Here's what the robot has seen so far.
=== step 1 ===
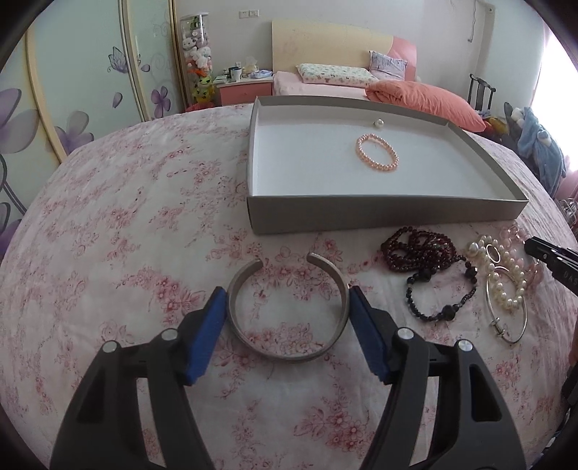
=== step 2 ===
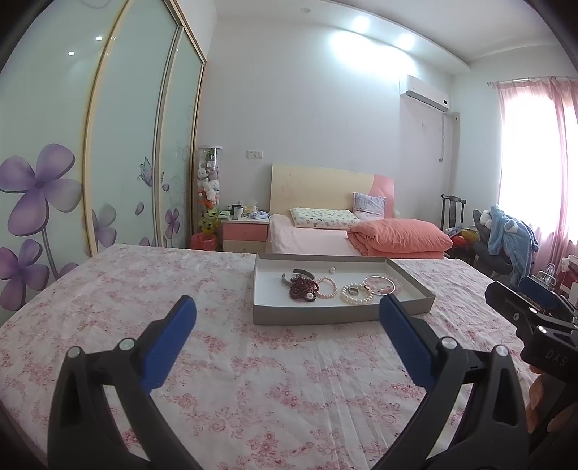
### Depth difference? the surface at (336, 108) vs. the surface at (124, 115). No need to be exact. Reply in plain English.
Around 135cm deeper.

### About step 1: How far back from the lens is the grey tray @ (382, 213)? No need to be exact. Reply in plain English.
14cm, roughly.

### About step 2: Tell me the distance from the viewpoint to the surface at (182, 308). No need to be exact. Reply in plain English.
The surface at (182, 308) sits about 9cm away.

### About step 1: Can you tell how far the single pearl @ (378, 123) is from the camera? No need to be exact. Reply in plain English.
Approximately 26cm.

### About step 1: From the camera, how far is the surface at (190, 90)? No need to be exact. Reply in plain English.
I'd say 157cm.

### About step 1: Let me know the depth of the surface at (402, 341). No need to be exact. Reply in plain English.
Close to 7cm.

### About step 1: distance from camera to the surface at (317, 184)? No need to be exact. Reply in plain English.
Depth: 18cm.

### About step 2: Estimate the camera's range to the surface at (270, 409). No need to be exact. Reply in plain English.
I'd estimate 17cm.

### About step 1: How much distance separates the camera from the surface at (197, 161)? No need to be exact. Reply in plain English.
21cm, roughly.

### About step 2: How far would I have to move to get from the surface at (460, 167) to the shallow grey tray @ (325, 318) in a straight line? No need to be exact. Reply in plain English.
Just about 332cm.

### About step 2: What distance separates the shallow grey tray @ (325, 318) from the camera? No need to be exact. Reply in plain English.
The camera is 31cm from the shallow grey tray @ (325, 318).

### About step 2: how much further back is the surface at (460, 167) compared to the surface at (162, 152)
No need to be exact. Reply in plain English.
Looks like 92cm.

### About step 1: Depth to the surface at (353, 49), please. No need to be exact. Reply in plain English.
About 145cm from the camera.

